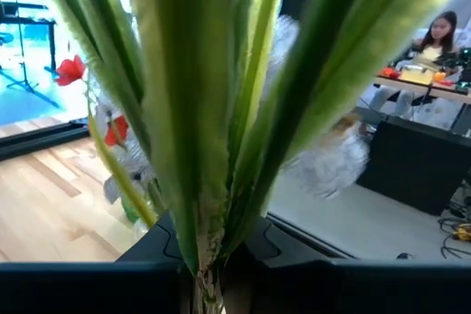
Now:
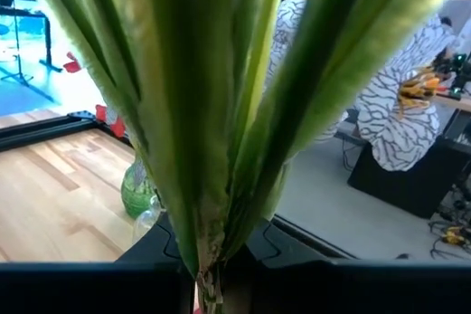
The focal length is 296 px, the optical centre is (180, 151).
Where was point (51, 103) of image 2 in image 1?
[57, 109]
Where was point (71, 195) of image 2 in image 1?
[73, 202]
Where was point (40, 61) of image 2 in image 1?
[45, 67]
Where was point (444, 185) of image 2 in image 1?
[452, 181]
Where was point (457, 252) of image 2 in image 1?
[468, 249]
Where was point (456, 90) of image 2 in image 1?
[464, 84]
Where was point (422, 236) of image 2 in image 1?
[432, 234]
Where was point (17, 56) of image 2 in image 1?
[22, 63]
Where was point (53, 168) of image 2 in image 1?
[56, 175]
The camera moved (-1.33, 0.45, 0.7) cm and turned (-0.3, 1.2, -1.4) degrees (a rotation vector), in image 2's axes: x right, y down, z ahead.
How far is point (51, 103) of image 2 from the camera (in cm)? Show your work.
In image 1: (57, 109)
Lens distortion: small
With the camera's turn undone = (57, 109) rotated by (0.3, -1.2, 1.4) degrees = (51, 104)
Shift in y = 104 - 103 = 1 px, too small to triangulate
Depth by eye: about 313.3 cm
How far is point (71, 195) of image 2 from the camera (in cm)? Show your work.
In image 1: (73, 202)
Lens distortion: small
With the camera's turn undone = (73, 202) rotated by (0.3, -1.2, 1.4) degrees = (65, 198)
Shift in x = 65 - 71 = -6 px, too small to triangulate
Depth by eye: about 51.7 cm
